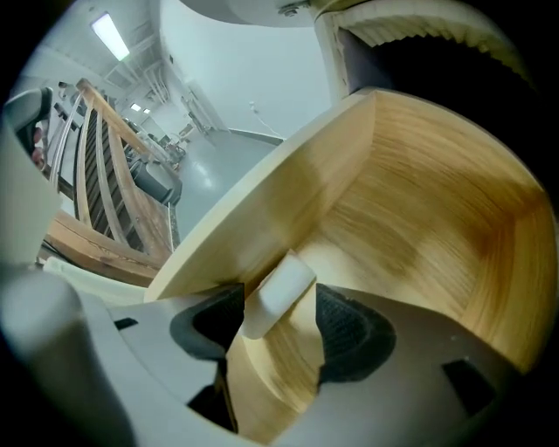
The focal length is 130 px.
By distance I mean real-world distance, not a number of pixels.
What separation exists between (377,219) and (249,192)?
0.14m

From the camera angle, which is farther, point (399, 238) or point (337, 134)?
point (399, 238)

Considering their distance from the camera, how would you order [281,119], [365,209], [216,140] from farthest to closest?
[216,140], [281,119], [365,209]

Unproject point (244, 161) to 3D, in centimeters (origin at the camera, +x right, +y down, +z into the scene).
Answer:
(-36.5, -65.2, 132.7)

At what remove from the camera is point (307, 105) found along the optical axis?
60.2 centimetres

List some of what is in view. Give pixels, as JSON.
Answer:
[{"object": "small white block", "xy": [277, 291]}]

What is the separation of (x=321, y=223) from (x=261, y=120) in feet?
4.50

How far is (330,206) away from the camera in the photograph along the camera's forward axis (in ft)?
0.49

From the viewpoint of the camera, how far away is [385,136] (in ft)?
0.36

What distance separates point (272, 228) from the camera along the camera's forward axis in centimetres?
9.5

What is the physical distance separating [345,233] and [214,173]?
171.5 centimetres

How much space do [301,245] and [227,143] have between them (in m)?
2.23

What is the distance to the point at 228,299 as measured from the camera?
72mm

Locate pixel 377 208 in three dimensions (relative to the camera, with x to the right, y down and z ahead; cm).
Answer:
(11.4, -1.6, 13.1)

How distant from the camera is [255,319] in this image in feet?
0.37

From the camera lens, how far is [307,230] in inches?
5.58

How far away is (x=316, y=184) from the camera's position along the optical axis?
0.332 feet

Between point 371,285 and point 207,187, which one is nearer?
point 371,285
